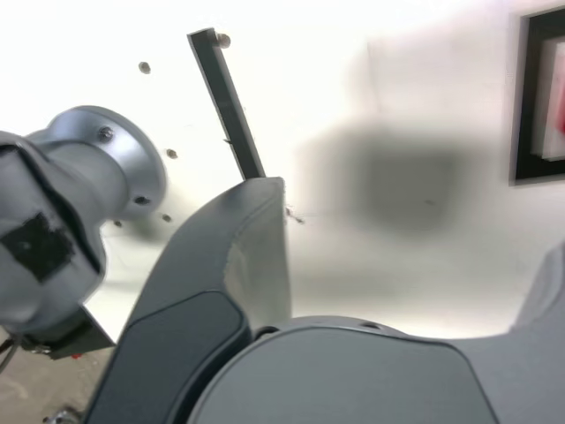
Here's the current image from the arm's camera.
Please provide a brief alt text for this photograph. Robot gripper above a white work surface
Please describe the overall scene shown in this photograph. The photograph looks past dark grey gripper parts towards a bright white surface dotted with small holes or fasteners. A grey, rounded mechanical unit with a circular flange stands at the left, near a narrow dark strip. At the right edge, part of a black border is visible with something red inside it.
Tell me whether point (158,355) is closer to the camera than the strip at (228,101). True or false? True
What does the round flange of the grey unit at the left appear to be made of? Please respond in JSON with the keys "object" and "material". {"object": "round flange", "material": "metal"}
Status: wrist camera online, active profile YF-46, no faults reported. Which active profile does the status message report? YF-46
